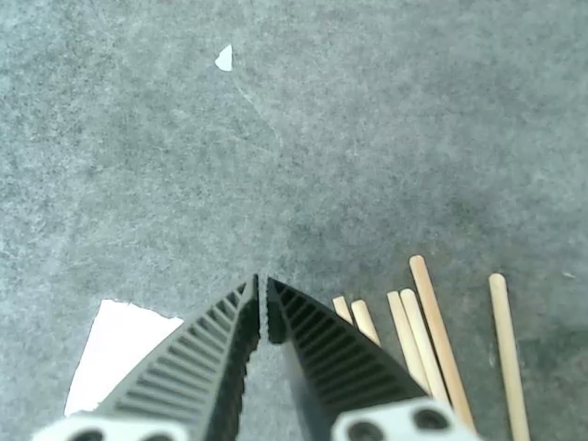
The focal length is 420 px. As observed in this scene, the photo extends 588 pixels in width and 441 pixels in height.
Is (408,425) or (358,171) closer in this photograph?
(408,425)

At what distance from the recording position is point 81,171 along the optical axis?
0.174 meters

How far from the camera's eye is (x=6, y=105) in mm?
175

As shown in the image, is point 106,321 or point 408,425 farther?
point 106,321

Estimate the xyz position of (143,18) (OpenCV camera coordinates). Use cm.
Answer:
(-6.2, -8.4, 17.6)

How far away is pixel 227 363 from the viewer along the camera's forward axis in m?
0.090

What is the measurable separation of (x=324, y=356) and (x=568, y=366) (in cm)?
12.8

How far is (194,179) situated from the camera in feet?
0.566

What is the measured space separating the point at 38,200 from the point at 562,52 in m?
0.223

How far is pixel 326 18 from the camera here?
0.174 metres

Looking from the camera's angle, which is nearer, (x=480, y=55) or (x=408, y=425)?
(x=408, y=425)

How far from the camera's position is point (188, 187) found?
6.79 inches

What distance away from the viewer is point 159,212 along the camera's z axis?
172 millimetres

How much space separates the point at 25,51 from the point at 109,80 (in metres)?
0.038

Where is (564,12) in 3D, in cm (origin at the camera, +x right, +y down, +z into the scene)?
(11.1, -8.5, 17.2)

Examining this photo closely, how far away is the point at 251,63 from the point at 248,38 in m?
0.011

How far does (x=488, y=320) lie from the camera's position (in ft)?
0.548
